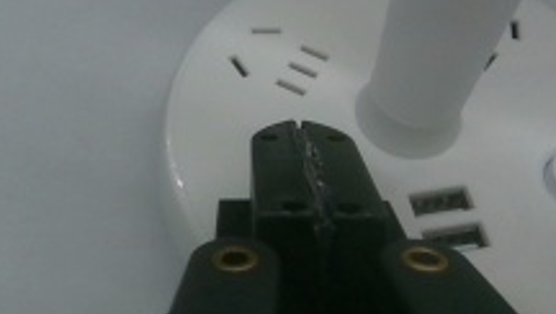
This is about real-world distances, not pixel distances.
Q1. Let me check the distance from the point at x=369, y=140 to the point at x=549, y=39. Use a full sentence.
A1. The point at x=369, y=140 and the point at x=549, y=39 sit about 60mm from each other.

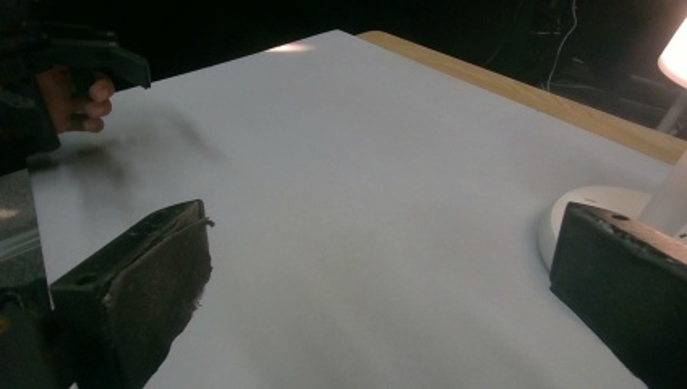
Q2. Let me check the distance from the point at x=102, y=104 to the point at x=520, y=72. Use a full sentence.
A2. The point at x=102, y=104 and the point at x=520, y=72 sit about 1808mm from each other.

